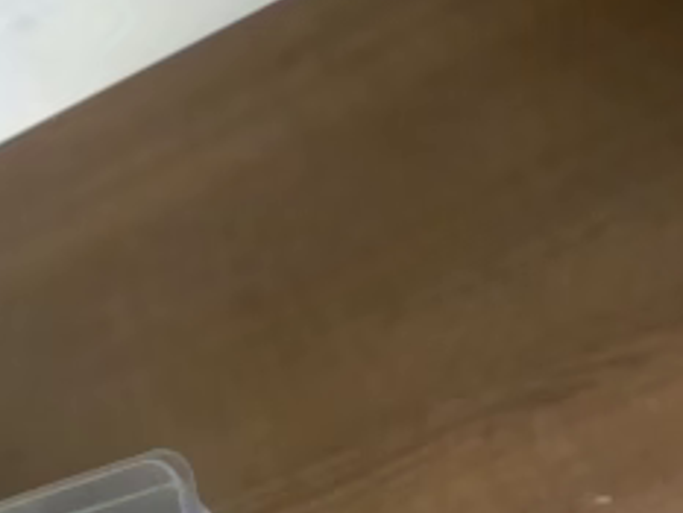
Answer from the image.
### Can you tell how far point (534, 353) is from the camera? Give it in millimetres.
591 millimetres.

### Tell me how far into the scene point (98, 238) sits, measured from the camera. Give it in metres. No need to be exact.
0.72 metres.

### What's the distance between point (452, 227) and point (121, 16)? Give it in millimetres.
322 millimetres.

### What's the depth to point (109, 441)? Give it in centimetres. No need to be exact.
63 centimetres.

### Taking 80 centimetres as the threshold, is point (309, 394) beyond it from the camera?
No.

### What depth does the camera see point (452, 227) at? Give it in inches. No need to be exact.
26 inches.

